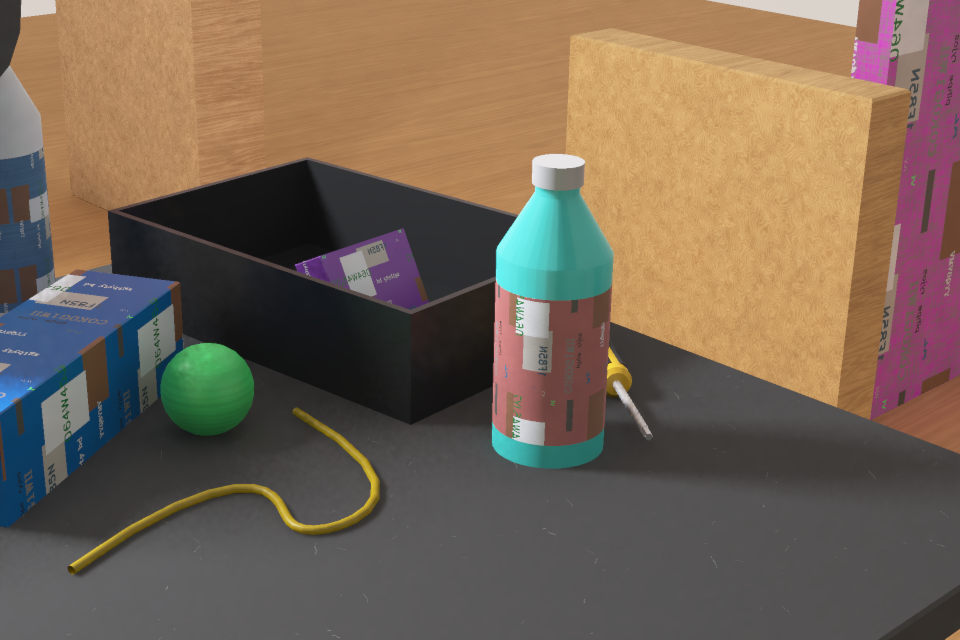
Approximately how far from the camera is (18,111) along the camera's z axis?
105.0 cm

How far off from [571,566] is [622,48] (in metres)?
1.624

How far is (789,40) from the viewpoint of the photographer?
220.53 inches

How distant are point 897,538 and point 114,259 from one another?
1.957 ft

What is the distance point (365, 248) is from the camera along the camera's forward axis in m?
1.059

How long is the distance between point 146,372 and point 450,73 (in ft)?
13.460

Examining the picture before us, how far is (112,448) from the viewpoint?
92.5 centimetres

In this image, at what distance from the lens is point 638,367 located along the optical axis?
105.5 centimetres

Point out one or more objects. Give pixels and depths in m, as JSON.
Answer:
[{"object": "ball", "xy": [207, 389], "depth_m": 0.912}]

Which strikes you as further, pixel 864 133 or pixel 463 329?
pixel 864 133

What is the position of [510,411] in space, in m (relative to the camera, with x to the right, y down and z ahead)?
(0.018, 0.054, 0.909)

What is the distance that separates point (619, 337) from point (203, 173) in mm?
2265

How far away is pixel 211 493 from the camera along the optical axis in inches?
34.12

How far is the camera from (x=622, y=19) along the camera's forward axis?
5920mm

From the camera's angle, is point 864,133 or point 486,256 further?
point 864,133

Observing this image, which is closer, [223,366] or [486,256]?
[223,366]

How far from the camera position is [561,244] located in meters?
0.868

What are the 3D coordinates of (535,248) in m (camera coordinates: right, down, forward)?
(0.032, -0.041, 0.870)
